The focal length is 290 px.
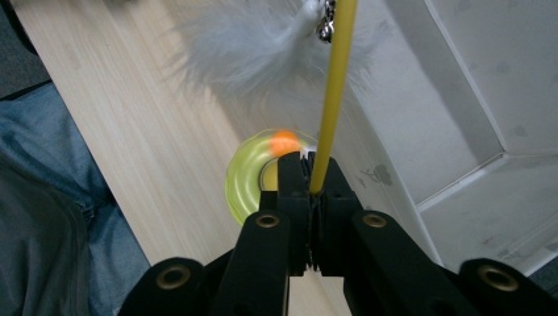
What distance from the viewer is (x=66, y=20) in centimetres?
39.0

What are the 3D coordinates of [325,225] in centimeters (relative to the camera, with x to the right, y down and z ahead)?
(1.3, 1.9, 8.1)

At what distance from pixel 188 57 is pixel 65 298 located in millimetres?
361

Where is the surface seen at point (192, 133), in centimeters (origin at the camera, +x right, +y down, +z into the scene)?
(-11.8, -3.3, 39.5)

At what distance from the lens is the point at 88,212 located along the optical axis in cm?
41.0

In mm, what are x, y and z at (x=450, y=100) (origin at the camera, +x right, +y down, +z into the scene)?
(259, -86, 427)

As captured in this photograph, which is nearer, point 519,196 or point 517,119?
point 519,196

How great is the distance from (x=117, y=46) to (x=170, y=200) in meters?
0.226

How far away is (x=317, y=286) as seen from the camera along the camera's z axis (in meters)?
0.397

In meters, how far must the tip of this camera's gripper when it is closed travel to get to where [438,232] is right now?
0.301

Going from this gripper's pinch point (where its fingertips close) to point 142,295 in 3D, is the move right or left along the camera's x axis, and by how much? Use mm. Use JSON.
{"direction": "left", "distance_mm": 34}

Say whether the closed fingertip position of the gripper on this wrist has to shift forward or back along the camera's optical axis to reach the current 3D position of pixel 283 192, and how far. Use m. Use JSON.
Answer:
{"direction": "back", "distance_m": 0.027}

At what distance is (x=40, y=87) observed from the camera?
0.430 m

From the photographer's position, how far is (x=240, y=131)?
1.317ft

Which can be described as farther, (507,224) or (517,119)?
(517,119)

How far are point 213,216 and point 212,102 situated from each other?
0.159 meters

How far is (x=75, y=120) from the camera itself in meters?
0.382

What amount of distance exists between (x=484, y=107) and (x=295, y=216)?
1.546 feet

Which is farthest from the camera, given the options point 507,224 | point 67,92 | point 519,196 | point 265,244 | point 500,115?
point 500,115

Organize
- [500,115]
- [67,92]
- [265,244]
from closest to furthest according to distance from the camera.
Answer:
[265,244] < [67,92] < [500,115]

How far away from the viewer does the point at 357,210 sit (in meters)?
0.081

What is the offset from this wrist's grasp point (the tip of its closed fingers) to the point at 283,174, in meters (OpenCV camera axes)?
(-0.007, -0.001, -0.011)

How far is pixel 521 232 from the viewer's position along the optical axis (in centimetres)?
26.1

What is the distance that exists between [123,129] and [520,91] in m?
0.534

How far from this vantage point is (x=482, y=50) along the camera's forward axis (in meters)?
0.399

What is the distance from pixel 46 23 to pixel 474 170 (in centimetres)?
64.1

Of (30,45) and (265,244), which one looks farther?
(30,45)
